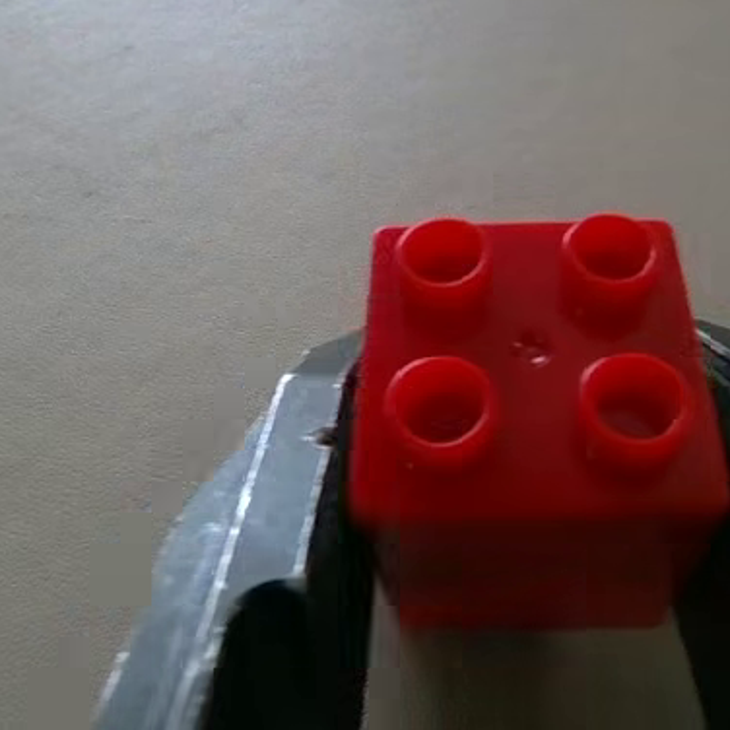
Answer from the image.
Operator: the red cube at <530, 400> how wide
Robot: ~3.1 centimeters.
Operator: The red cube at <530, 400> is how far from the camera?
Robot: ~6.7 centimeters.
